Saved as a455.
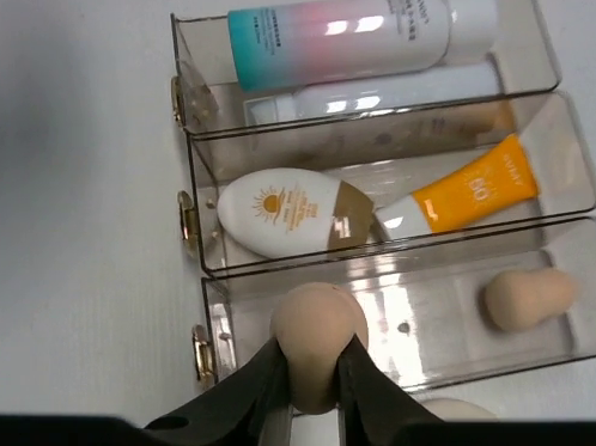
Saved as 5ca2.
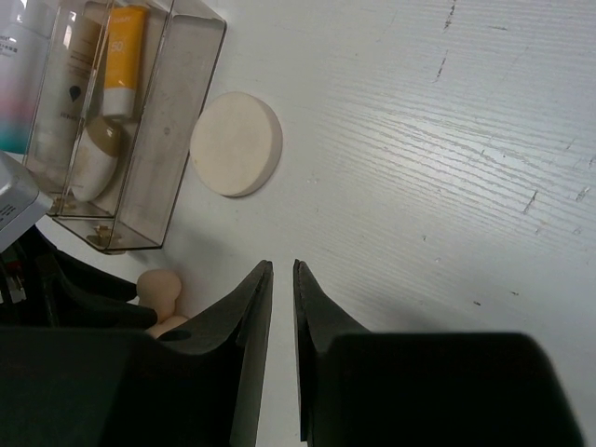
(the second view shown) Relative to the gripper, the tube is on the left.
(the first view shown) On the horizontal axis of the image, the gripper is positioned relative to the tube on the left.
